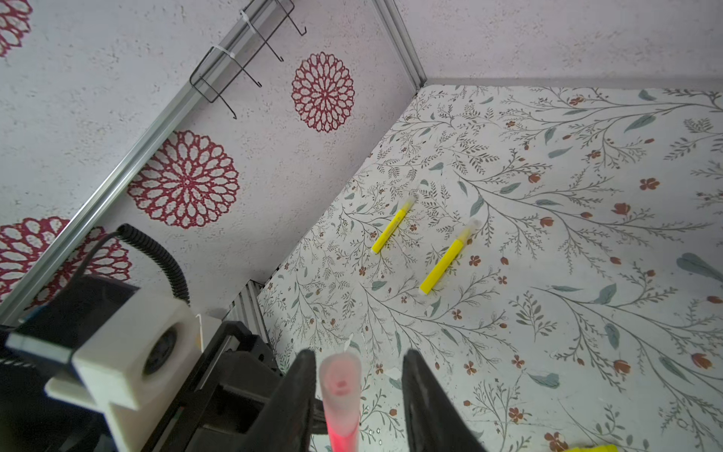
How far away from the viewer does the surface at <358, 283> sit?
49cm
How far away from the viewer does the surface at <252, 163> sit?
61cm
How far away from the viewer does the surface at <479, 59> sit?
56cm
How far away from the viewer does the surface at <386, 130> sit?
77cm
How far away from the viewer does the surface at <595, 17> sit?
37cm
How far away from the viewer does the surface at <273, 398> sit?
7cm
